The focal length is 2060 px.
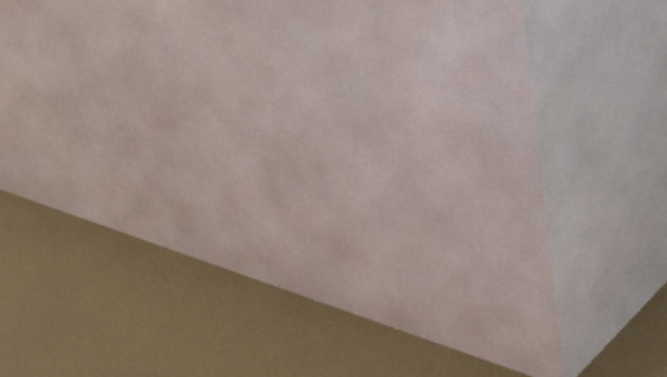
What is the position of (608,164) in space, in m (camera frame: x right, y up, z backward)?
(0.108, 0.010, -0.810)

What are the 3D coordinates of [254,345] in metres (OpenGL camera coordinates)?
(-0.034, -0.067, -0.883)

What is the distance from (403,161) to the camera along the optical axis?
81.7cm

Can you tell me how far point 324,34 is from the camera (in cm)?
80.7

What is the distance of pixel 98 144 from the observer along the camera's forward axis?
0.945 meters

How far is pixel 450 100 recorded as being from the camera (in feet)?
2.562

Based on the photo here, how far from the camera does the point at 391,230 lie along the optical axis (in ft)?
2.772

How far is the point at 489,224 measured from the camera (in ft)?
2.640

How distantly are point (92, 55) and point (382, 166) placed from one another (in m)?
0.160

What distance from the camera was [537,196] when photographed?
779 mm

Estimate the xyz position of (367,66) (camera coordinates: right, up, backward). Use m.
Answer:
(0.013, 0.048, -0.800)

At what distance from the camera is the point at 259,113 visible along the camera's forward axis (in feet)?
2.817

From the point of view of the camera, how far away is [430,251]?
83.6cm

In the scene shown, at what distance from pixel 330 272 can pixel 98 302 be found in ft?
0.372
